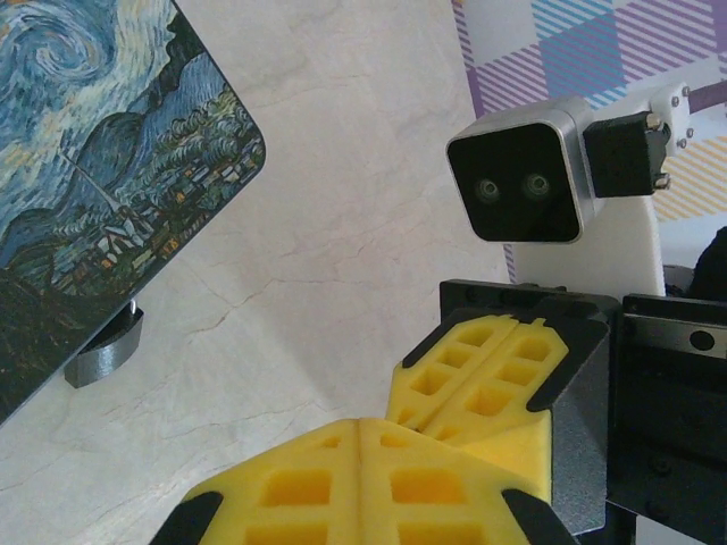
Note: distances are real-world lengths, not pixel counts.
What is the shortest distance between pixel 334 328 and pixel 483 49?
502mm

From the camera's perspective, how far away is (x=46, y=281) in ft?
0.404

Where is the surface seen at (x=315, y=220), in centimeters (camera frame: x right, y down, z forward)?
(-3.0, -3.8, 32.1)

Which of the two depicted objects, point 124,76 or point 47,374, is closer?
point 47,374

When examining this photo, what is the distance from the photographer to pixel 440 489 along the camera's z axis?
7.1 cm

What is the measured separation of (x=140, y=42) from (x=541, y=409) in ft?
0.554

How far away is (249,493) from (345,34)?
0.392m

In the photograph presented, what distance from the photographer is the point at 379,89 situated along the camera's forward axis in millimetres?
410

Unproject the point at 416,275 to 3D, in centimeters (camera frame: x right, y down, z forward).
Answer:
(5.6, 0.1, 42.2)

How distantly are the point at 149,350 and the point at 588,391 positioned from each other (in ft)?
0.631

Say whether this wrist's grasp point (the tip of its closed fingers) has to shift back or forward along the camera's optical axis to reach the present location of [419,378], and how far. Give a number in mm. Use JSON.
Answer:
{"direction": "forward", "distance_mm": 39}

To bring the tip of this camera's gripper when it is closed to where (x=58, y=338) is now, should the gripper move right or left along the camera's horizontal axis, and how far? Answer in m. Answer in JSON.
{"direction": "left", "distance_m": 0.085}

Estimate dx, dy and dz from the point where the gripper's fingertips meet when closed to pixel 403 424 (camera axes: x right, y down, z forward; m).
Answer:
(0.011, 0.004, 0.024)

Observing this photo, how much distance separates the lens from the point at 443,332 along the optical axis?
149mm

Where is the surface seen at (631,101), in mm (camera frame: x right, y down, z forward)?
(85, -54, 137)

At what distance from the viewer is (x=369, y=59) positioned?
40.1 cm

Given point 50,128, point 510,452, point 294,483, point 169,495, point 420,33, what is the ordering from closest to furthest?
point 294,483 → point 510,452 → point 50,128 → point 169,495 → point 420,33

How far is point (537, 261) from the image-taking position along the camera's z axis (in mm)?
171

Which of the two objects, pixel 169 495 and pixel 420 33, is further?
pixel 420 33

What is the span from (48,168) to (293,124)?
208 millimetres

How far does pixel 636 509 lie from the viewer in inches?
5.42

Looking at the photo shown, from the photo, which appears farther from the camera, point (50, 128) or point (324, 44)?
point (324, 44)

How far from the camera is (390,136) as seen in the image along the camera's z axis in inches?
16.24

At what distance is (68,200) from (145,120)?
0.039m

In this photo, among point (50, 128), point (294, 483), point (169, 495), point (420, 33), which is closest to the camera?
point (294, 483)

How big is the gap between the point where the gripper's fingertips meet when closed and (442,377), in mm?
44

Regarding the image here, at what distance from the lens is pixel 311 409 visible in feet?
0.981
